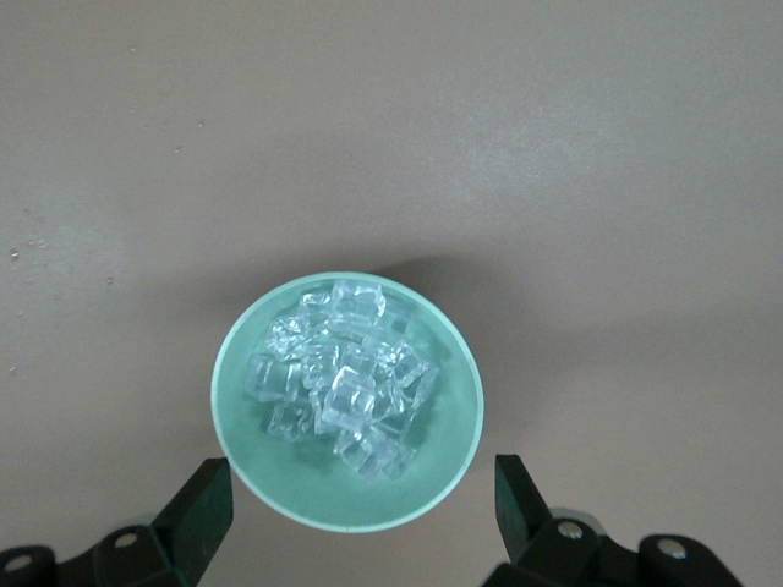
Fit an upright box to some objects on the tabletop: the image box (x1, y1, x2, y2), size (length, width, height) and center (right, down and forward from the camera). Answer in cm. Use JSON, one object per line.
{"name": "green bowl", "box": [212, 273, 483, 532], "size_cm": [13.3, 13.3, 5.2], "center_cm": [-2.1, 5.3, 25.9]}

